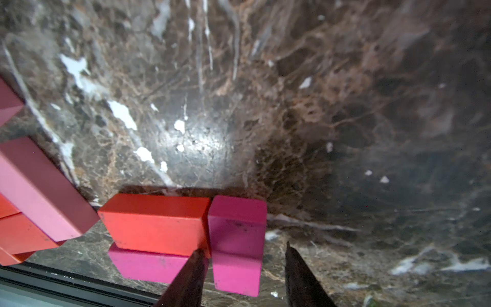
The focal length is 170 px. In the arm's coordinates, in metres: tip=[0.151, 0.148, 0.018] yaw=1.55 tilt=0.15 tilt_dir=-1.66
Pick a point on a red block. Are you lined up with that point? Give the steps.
Red block: at (157, 223)
Going straight down, the gripper lands at: (244, 256)
Error right in the picture ≈ -0.045 m
Error up in the picture ≈ 0.019 m
Picture right, in the arm's axes = (cos(yaw), sin(yaw)) = (cos(1.55), sin(1.55)) = (0.021, 1.000)
Picture up, in the arm's axes = (-sin(yaw), cos(yaw)) = (-1.000, 0.021)
Move = error right × picture right + error up × picture up = -0.045 × (0.021, 1.000) + 0.019 × (-1.000, 0.021) = (-0.020, -0.045) m
Goal = tip + move = (0.151, 0.148) + (-0.020, -0.045) = (0.131, 0.103) m
Distance to move = √((-0.020)² + (-0.045)²) = 0.049 m
Lined up (within 0.02 m)? 0.049 ≥ 0.02, so no
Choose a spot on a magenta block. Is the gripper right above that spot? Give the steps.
Magenta block: at (236, 233)
Going straight down, the gripper lands at: (244, 256)
Error right in the picture ≈ -0.003 m
Error up in the picture ≈ 0.020 m
Picture right, in the arm's axes = (cos(yaw), sin(yaw)) = (cos(1.55), sin(1.55)) = (0.021, 1.000)
Picture up, in the arm's axes = (-sin(yaw), cos(yaw)) = (-1.000, 0.021)
Move = error right × picture right + error up × picture up = -0.003 × (0.021, 1.000) + 0.020 × (-1.000, 0.021) = (-0.020, -0.003) m
Goal = tip + move = (0.151, 0.148) + (-0.020, -0.003) = (0.131, 0.145) m
Distance to move = √((-0.020)² + (-0.003)²) = 0.02022 m
Lined up (within 0.02 m)? 0.02022 ≥ 0.02, so no
